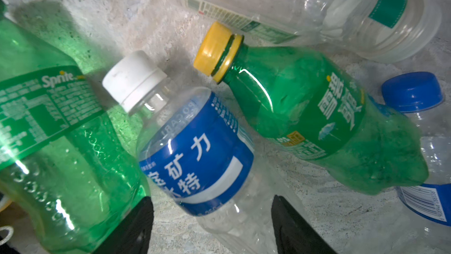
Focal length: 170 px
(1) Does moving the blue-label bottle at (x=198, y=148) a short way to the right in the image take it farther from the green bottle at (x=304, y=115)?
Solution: no
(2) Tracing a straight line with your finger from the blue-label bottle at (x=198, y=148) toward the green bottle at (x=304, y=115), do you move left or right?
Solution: right
